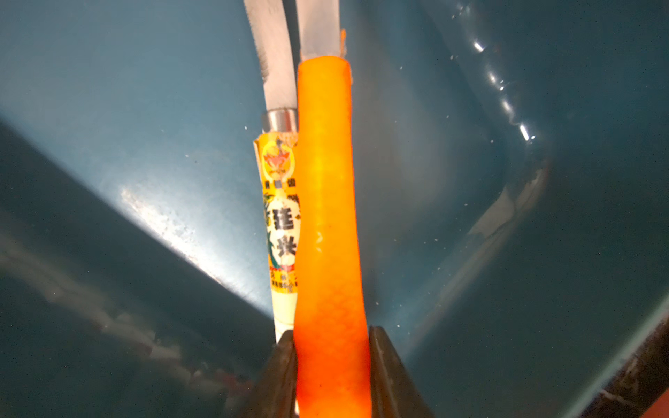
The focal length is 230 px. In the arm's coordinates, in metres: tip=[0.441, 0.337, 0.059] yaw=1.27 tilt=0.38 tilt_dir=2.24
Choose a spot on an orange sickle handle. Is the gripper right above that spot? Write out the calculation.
Orange sickle handle: pixel (331, 323)
Where the gripper would land: (335, 341)
Error right in the image ≈ -0.005 m
Error up in the image ≈ 0.017 m
Image right, in the arm's axes = (cos(yaw), sin(yaw)) = (cos(1.27), sin(1.27)) = (0.296, 0.955)
Image up, in the arm's axes = (-sin(yaw), cos(yaw)) = (-0.955, 0.296)
Move = error right × image right + error up × image up = -0.005 × (0.296, 0.955) + 0.017 × (-0.955, 0.296) = (-0.018, 0.000) m
New position = tip + move = (0.441, 0.337) + (-0.018, 0.000) = (0.423, 0.337) m
Distance to move = √((-0.018)² + 0.000²) = 0.018 m
Lined up (within 0.02 m)? 0.018 < 0.02, so yes
